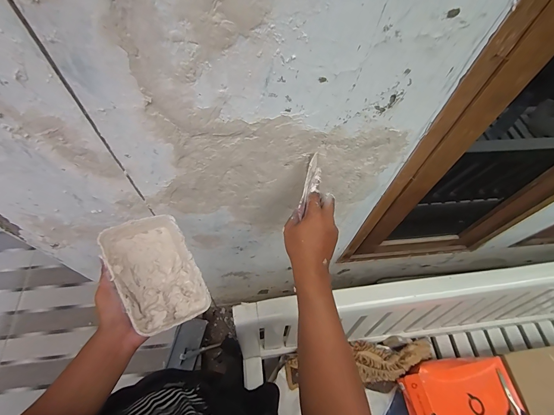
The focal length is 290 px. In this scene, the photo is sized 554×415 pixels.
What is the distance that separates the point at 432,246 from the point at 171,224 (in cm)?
86.0

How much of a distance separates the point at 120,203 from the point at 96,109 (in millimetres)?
222

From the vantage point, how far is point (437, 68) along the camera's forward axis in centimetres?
34.9

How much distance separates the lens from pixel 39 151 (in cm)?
39.1

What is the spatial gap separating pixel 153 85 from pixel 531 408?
1286 mm

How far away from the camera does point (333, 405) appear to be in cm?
36.3

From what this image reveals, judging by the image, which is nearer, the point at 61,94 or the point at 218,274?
the point at 61,94

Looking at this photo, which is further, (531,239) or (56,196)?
(531,239)

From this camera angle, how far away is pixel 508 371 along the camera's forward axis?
3.042 feet

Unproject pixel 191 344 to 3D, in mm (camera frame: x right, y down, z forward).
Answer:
(-381, 608, 1286)

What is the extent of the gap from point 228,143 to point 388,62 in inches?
9.06

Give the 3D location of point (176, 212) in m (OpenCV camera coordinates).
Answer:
(-0.198, 0.011, 0.571)

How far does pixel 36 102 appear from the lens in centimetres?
32.8

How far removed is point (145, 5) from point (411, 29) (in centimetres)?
26.3

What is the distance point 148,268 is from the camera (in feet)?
1.53

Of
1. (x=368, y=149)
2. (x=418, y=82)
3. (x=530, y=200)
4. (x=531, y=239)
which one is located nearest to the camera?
(x=418, y=82)

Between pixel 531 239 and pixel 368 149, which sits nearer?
pixel 368 149

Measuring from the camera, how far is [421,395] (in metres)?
0.81

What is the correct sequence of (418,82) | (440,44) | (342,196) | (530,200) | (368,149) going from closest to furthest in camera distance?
(440,44), (418,82), (368,149), (342,196), (530,200)

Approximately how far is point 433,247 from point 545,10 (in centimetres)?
79.3

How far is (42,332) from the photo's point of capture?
52.37 inches

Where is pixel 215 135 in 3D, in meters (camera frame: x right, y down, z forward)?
(-0.087, -0.101, 0.407)

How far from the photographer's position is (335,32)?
298mm
